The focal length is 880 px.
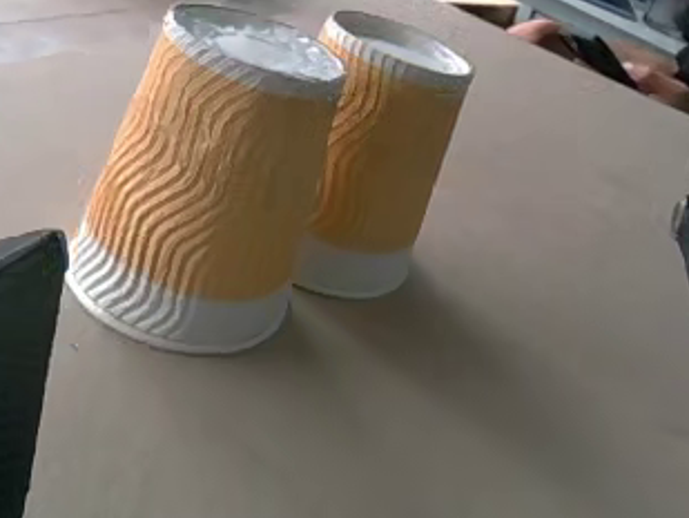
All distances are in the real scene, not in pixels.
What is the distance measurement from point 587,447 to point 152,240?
14.8cm

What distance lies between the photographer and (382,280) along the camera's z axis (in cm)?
31.5

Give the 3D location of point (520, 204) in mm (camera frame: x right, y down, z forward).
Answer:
(86, -27, 439)

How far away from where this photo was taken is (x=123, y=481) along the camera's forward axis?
19.7 cm

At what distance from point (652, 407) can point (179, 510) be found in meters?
0.19

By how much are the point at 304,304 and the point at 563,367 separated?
97mm

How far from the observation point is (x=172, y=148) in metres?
0.23

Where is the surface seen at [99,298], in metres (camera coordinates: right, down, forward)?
(-0.069, 0.011, 0.248)

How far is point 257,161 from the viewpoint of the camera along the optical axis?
0.23 metres

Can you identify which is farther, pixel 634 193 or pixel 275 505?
pixel 634 193

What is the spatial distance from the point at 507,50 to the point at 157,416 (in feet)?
1.89

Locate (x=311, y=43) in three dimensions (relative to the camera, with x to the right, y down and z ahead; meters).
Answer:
(-0.010, -0.063, 0.256)

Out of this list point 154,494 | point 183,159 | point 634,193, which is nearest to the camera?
point 154,494

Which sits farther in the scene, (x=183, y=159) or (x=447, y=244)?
(x=447, y=244)

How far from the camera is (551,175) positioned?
0.49 metres

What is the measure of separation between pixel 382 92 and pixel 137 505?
15.3 centimetres

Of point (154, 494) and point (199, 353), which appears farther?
point (199, 353)

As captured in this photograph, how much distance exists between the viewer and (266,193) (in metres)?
0.24

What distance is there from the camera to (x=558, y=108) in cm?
62.4

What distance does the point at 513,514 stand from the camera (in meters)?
0.24

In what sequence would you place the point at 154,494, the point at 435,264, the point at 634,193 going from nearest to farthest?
the point at 154,494, the point at 435,264, the point at 634,193

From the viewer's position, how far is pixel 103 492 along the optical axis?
19.2cm

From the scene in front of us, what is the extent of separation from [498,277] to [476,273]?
1.0cm
